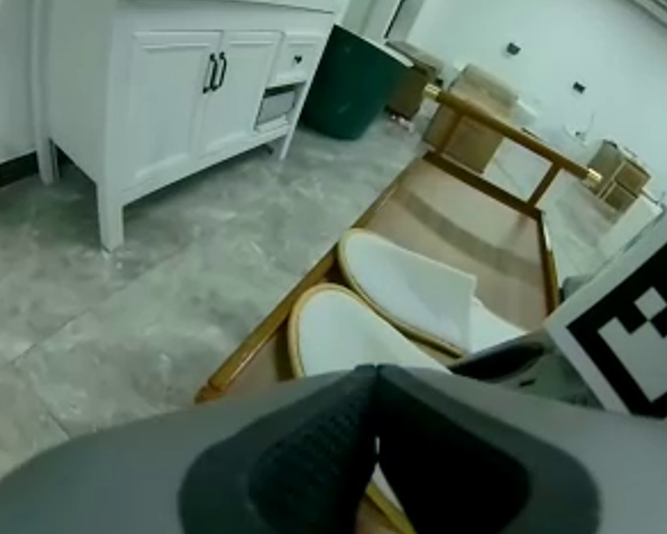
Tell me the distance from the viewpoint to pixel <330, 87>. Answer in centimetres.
176.4
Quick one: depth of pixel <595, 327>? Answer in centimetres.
10.8
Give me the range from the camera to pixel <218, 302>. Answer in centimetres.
103.3
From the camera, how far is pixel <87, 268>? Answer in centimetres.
92.5
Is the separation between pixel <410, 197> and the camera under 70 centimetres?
Yes.
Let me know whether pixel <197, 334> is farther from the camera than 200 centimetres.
No.
